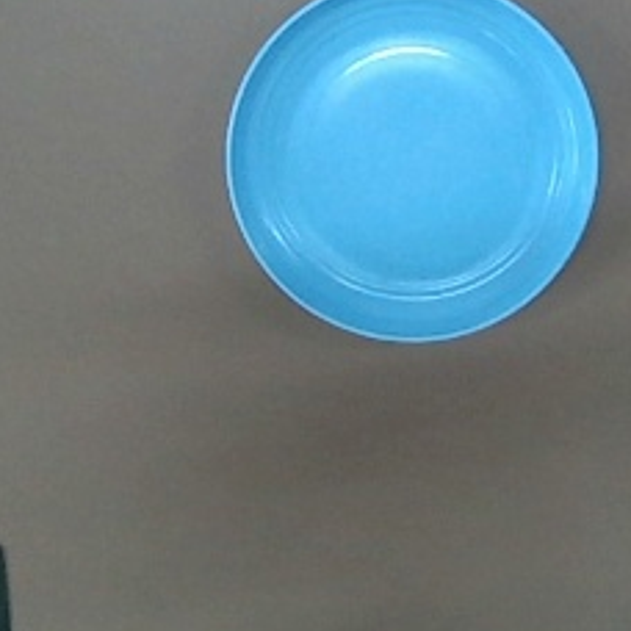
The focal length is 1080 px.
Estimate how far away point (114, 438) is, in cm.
62.0
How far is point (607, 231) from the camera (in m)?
0.60
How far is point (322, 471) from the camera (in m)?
0.62
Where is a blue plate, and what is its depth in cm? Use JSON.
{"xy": [416, 125], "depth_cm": 58.6}
